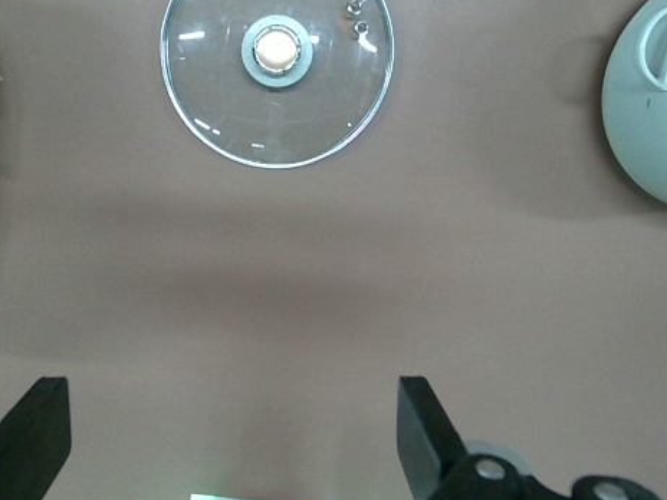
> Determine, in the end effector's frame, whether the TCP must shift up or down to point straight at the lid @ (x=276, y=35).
up
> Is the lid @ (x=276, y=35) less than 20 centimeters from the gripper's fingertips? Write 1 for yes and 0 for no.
0
